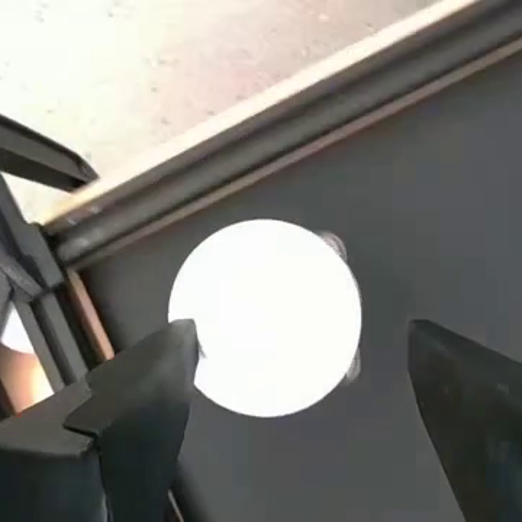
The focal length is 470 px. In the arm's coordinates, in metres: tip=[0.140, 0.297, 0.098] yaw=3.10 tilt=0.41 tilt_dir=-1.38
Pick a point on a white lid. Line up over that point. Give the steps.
White lid: at (266, 315)
Spot straight below the gripper: (301, 348)
Error right in the image ≈ -0.008 m
Error up in the image ≈ 0.009 m
Image right, in the arm's axes = (cos(yaw), sin(yaw)) = (cos(3.10), sin(3.10)) = (-0.999, 0.042)
Image up, in the arm's axes = (-sin(yaw), cos(yaw)) = (-0.042, -0.999)
Move = error right × image right + error up × image up = -0.008 × (-0.999, 0.042) + 0.009 × (-0.042, -0.999) = (0.008, -0.009) m
Target = tip + move = (0.140, 0.297) + (0.008, -0.009) = (0.148, 0.288) m
Distance to move = √(0.008² + (-0.009)²) = 0.012 m
Already lined up (within 0.02 m)? 0.012 < 0.02, so yes
